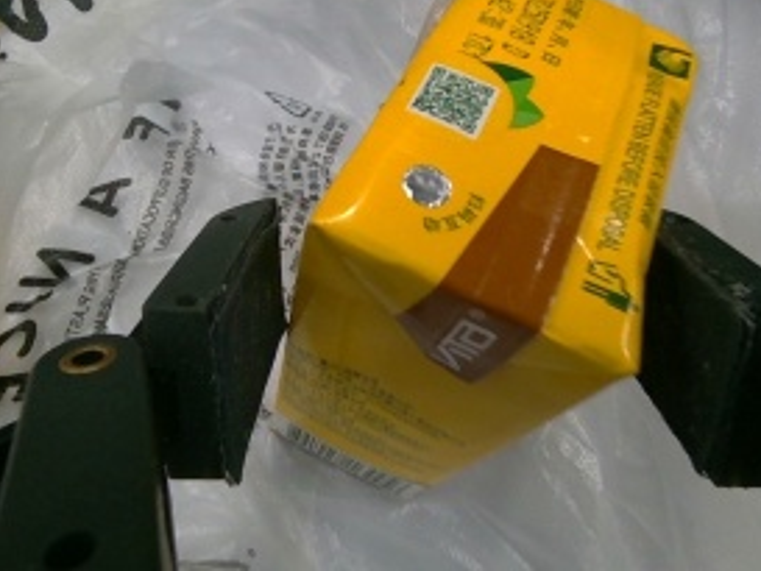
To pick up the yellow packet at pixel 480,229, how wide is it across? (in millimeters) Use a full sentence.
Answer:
The yellow packet at pixel 480,229 has a width of 39 millimeters.
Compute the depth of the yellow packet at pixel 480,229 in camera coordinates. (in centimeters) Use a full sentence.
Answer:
From the viewpoint of this photo, the yellow packet at pixel 480,229 is 7.1 centimeters away.
